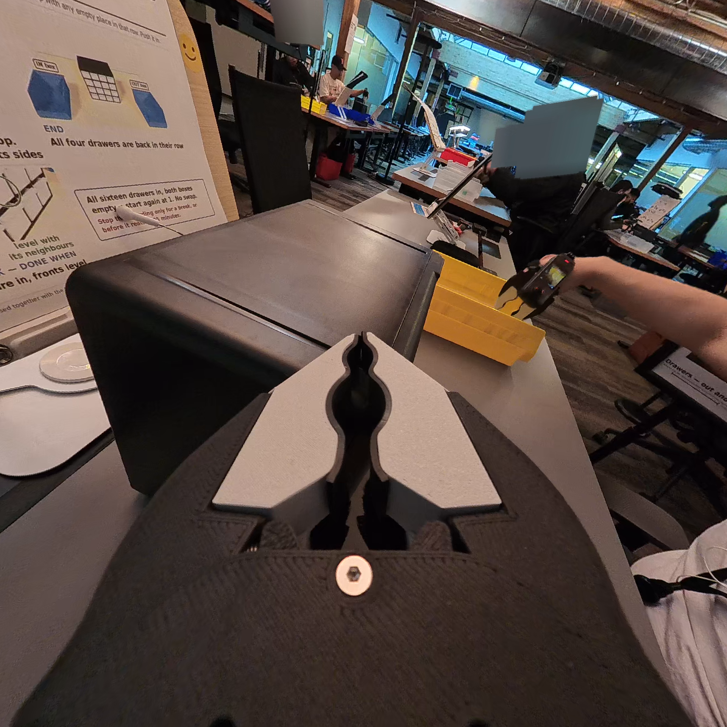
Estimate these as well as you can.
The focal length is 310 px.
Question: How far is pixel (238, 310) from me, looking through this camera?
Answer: 14.9 cm.

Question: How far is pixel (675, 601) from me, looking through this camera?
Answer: 38.8 cm.

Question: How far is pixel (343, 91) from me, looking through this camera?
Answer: 388.9 cm.

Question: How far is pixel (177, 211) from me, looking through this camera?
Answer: 28.6 cm.

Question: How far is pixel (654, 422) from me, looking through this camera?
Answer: 79.8 cm.

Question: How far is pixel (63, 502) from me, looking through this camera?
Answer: 24.6 cm.

